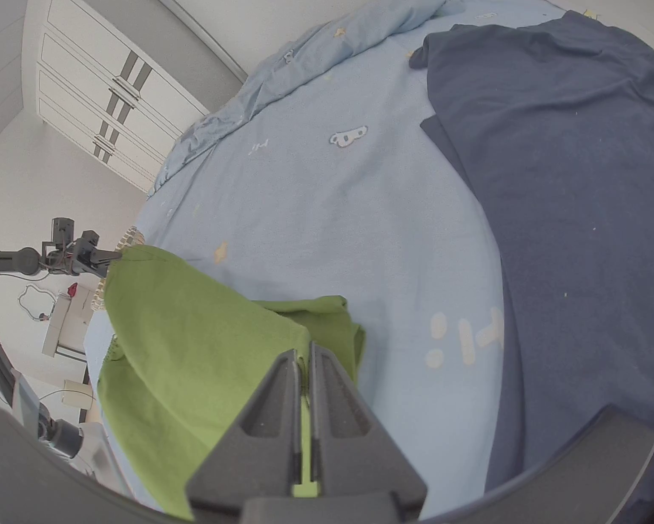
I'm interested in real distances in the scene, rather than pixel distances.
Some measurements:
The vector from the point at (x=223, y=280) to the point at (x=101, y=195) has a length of 322.6 cm.
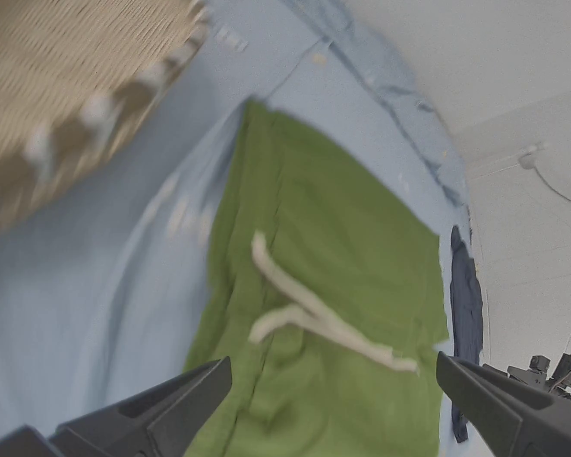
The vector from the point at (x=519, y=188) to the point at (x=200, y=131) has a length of 135.8 cm.
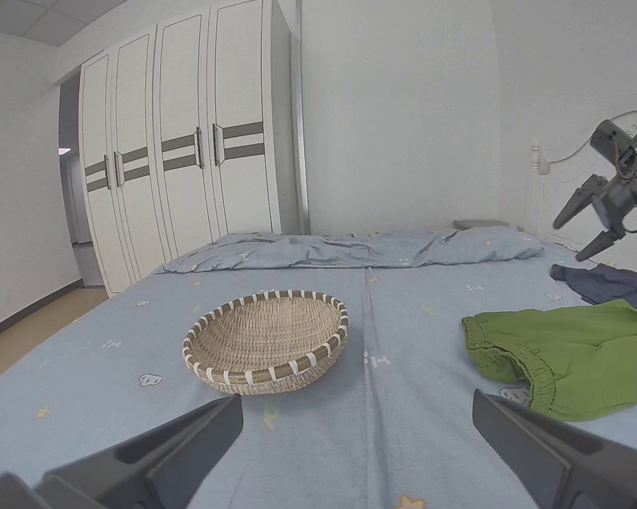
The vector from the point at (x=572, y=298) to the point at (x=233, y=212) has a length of 159.4 cm.
